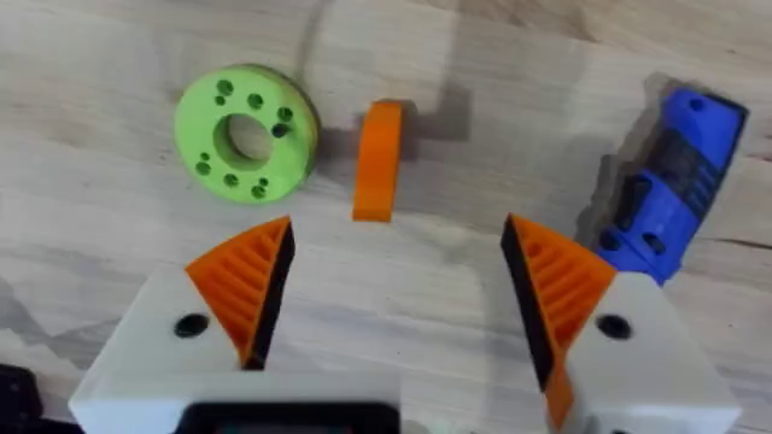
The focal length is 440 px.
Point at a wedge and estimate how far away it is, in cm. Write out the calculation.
Position in the image: (380, 157)
Endpoints: (357, 160), (398, 163)
Apparent size = √((398 − 357)² + (163 − 160)²) = 41 px
Physical size ≈ 2.1 cm
Distance from the camera = focal length × physical size ÷ apparent size = 440 × 2.1 ÷ 41 = 22.5 cm
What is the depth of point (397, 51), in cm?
26.9
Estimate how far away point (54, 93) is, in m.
0.294
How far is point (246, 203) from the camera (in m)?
0.298
